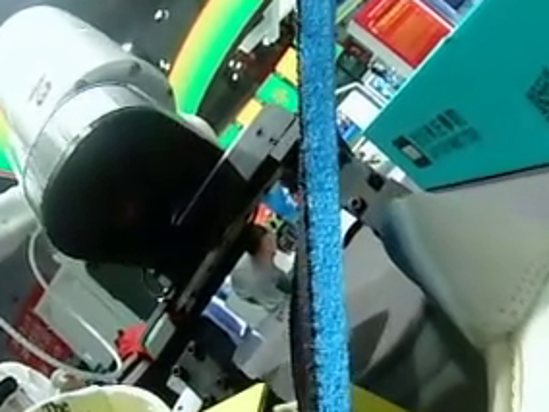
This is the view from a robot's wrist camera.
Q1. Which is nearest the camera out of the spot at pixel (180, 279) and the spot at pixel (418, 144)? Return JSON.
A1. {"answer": "spot at pixel (180, 279)"}

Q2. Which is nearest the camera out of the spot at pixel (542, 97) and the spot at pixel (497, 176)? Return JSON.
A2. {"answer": "spot at pixel (542, 97)"}

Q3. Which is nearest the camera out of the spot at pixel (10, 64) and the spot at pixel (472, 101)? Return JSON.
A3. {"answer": "spot at pixel (10, 64)"}

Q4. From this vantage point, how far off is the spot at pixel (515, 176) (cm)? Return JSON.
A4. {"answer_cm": 35.4}

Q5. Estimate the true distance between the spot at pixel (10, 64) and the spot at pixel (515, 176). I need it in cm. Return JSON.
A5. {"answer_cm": 44.4}

